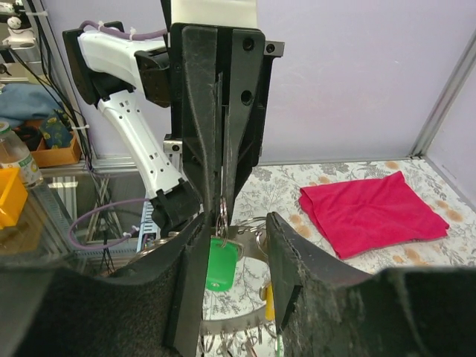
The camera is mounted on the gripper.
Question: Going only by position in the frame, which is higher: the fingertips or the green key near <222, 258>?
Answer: The fingertips are higher in the frame.

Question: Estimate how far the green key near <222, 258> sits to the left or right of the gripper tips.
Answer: Something like 10 millimeters to the left.

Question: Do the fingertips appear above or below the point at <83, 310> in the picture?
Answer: In the picture, the fingertips are above the point at <83, 310>.

